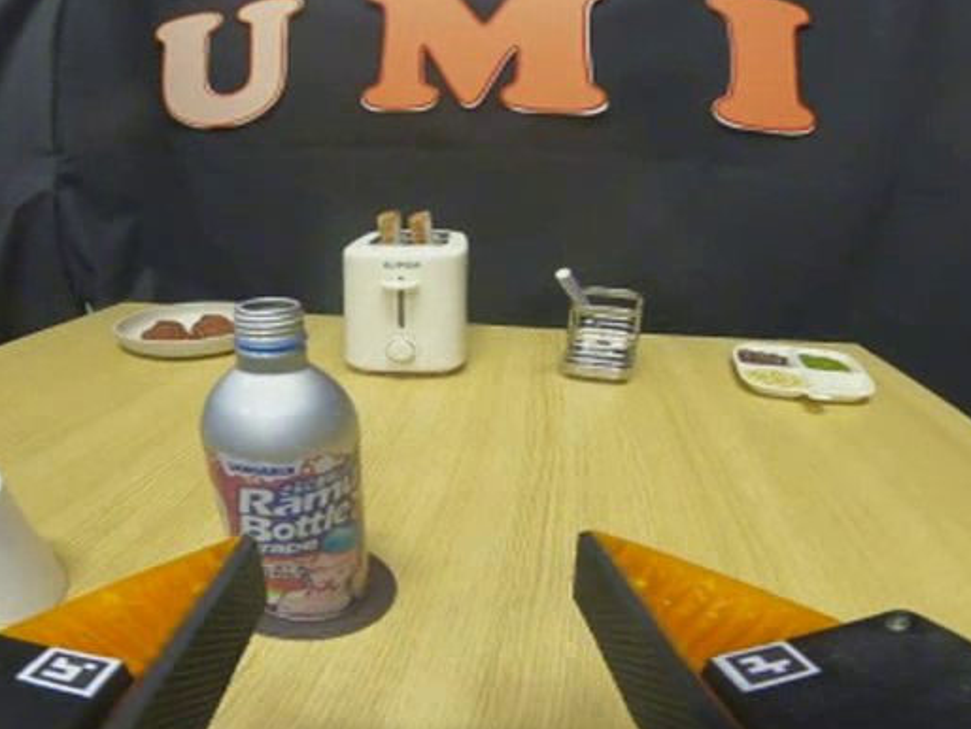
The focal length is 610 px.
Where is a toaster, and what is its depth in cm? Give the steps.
Location: (405, 299)
Endpoints: (342, 293), (465, 293)
Apparent size = 465 - 342 = 123 px
Physical size: about 13.7 cm
Depth = focal length * physical size / apparent size = 610 * 13.7 / 123 = 67.9 cm
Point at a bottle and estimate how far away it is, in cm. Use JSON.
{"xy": [286, 482], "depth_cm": 23.7}
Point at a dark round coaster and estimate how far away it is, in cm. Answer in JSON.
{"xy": [363, 609], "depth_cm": 28.6}
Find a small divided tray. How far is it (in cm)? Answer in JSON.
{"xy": [801, 372], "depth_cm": 58.4}
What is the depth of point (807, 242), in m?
0.759
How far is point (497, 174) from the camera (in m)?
0.878
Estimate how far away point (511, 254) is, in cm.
90.5
